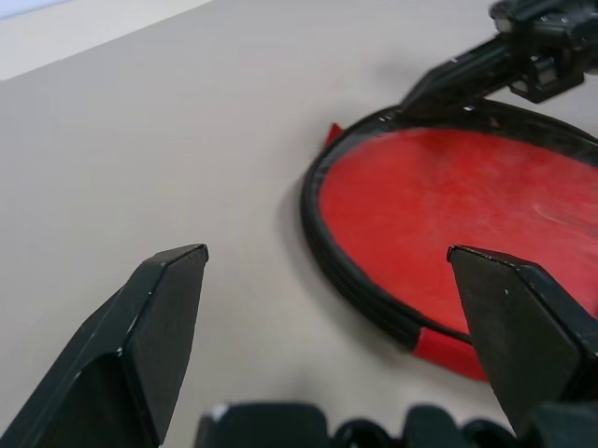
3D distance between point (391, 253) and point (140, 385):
146 mm.
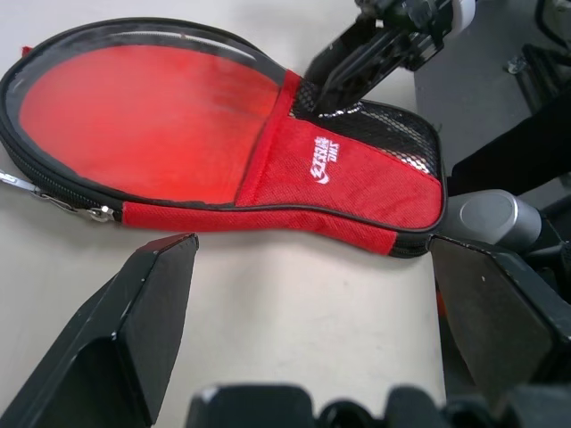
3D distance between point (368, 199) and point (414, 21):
110 mm.
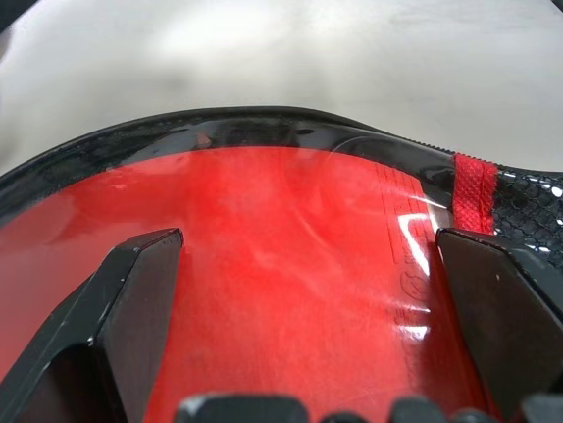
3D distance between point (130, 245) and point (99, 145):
73 mm.
